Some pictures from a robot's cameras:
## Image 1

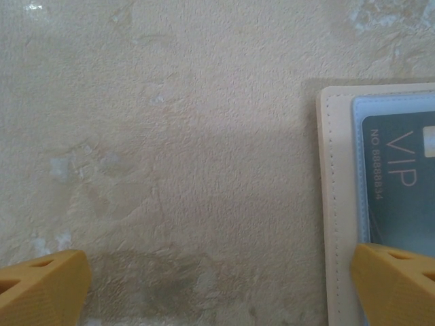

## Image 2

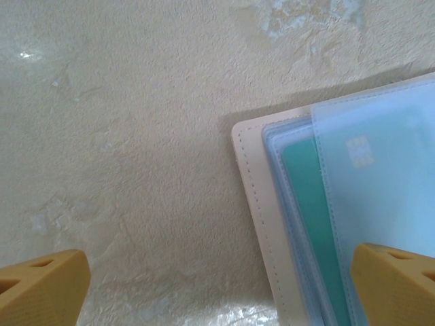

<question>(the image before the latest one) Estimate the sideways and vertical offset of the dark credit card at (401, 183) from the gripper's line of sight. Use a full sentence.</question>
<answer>In the plane at right angles to the fingers, the tool must move to align with the dark credit card at (401, 183) by 0.066 m right and 0.023 m up.</answer>
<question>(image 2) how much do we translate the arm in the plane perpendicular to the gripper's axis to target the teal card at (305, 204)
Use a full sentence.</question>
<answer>Lining up the fingers on the teal card at (305, 204) means moving them 0.038 m right and 0.006 m up.</answer>
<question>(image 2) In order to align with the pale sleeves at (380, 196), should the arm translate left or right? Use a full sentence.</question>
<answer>Compared with the jaws, the pale sleeves at (380, 196) are off to the right.</answer>
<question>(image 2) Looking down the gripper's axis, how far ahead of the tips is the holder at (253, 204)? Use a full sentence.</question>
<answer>The fingertips would draw level with the holder at (253, 204) after a forward move of 0.021 m.</answer>
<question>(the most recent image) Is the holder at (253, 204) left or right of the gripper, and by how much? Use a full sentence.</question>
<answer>Lining my fingers up with the holder at (253, 204) takes a sideways move of 0.015 m right.</answer>
